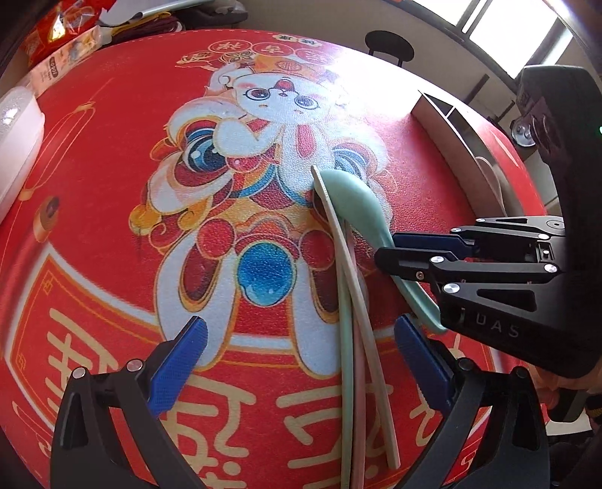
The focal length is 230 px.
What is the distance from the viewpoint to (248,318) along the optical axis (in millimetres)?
124

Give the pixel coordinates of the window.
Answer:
(504, 22)

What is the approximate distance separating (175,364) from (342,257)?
0.112 metres

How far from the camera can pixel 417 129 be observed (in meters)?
0.254

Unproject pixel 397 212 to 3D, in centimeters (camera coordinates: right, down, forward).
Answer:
(8.2, -3.2, 18.0)

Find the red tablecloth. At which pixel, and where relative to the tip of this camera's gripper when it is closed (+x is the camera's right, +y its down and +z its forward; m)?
(112, 187), offset (-0.145, -0.083, 0.002)

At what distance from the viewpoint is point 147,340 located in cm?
10.4

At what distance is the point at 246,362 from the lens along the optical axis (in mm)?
114

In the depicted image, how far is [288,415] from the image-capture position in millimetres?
107

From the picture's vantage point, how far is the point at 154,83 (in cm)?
19.0

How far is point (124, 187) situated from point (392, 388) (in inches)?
9.36

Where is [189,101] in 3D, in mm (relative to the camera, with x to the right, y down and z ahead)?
(-113, -154, 184)

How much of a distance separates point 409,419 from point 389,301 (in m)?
0.090

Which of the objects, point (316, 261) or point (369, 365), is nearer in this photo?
point (369, 365)

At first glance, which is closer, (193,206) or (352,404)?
(352,404)

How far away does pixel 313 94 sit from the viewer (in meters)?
0.227

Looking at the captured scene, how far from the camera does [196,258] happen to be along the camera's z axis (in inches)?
5.12

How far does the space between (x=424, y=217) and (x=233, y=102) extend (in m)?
0.216

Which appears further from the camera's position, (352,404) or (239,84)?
(239,84)
